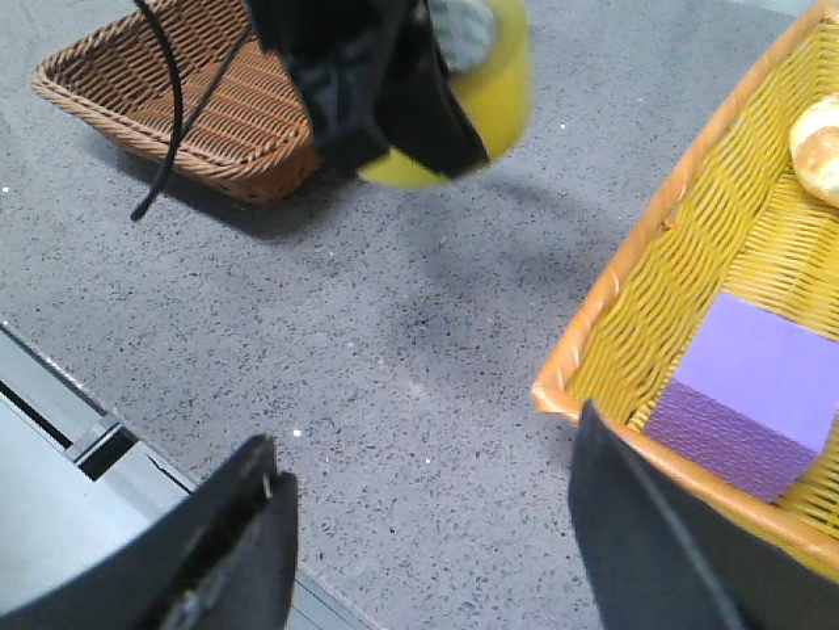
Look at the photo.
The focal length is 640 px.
1. For the tool to point directly at the tape at (493,91), does it move up or down in the camera picture?
up
2. how far is the purple sponge block at (747,407) away from the gripper tips
(in mm) Just the number.
194
3. Estimate how far the tape at (493,91) sits to the left or right of the gripper tips. (in mm)
right 31
